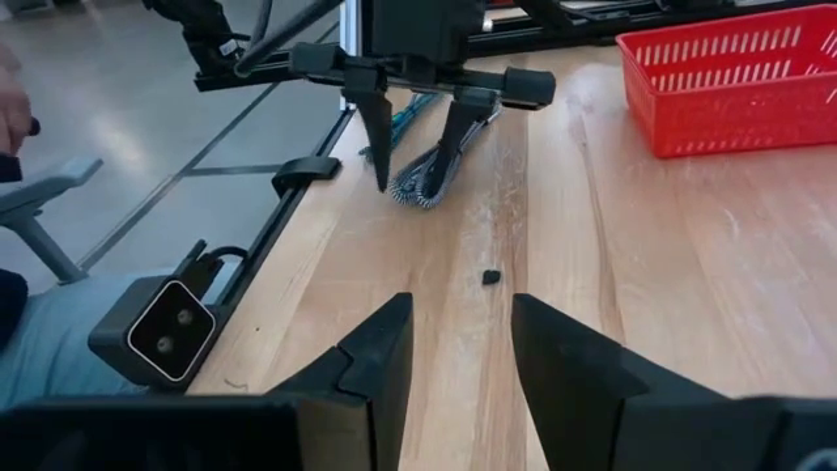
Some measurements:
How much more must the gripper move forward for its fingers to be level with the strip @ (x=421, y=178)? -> About 22.4 cm.
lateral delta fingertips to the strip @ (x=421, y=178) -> 1.1 cm to the left.
